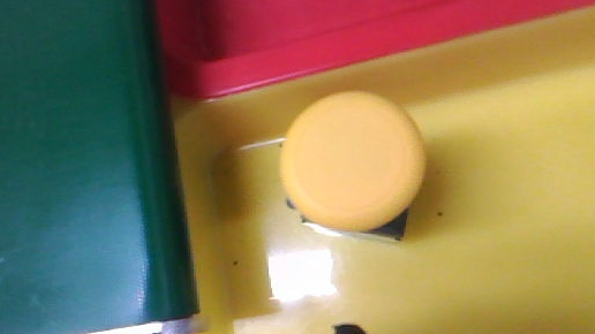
From where the picture was taken, the red tray near (248, 22) is about 246 millimetres away.
The width across the yellow button works out to 38 millimetres.
From the camera's viewpoint, the closer of the yellow button and the yellow tray near (495, 301) is the yellow button.
